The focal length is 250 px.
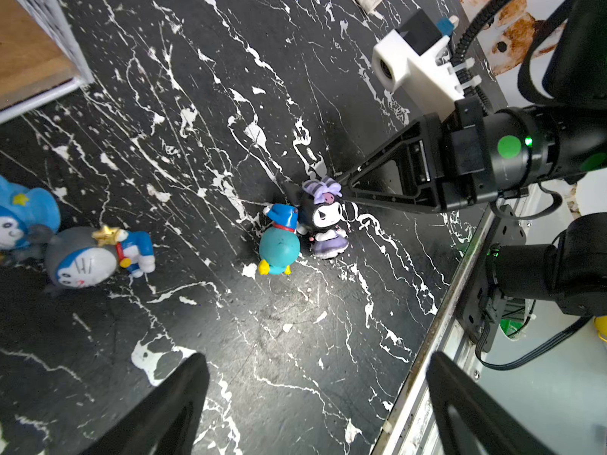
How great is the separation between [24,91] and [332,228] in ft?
0.62

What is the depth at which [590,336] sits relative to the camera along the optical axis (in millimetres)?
468

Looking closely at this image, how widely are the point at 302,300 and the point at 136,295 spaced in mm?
111

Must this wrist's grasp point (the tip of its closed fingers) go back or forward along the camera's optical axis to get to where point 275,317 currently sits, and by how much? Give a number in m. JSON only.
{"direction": "forward", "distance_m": 0.100}

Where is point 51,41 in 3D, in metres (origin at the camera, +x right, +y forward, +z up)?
(-0.134, 0.143, 0.093)

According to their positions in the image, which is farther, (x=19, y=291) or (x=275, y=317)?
(x=275, y=317)

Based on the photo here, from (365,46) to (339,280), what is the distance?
23.5cm

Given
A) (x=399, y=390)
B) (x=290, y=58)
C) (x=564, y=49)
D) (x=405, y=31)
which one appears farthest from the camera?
(x=399, y=390)

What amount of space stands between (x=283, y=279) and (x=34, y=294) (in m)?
0.14

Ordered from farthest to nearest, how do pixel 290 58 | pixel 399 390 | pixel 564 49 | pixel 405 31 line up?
1. pixel 399 390
2. pixel 290 58
3. pixel 405 31
4. pixel 564 49

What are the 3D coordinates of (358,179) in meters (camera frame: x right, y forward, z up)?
(0.044, 0.200, 0.036)

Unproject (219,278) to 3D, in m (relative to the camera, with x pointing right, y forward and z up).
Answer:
(-0.058, 0.181, -0.033)

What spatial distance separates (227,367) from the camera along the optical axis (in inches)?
7.00

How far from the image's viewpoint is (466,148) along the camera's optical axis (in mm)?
155

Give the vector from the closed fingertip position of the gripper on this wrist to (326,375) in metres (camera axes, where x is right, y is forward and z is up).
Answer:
(0.013, 0.114, -0.065)

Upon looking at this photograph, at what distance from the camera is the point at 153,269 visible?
0.497ft

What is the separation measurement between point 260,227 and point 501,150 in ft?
0.58

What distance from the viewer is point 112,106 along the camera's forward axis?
16.3 centimetres

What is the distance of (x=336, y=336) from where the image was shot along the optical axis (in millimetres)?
218

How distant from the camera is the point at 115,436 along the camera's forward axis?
6.3 cm

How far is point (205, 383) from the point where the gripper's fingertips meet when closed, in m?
0.04

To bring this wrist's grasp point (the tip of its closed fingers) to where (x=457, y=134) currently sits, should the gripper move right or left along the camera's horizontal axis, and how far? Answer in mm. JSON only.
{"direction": "right", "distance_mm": 92}

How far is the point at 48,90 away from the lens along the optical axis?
147mm

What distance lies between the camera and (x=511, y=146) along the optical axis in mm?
160

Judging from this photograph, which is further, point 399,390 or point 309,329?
point 399,390

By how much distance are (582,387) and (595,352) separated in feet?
0.32

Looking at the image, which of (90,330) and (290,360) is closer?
(90,330)
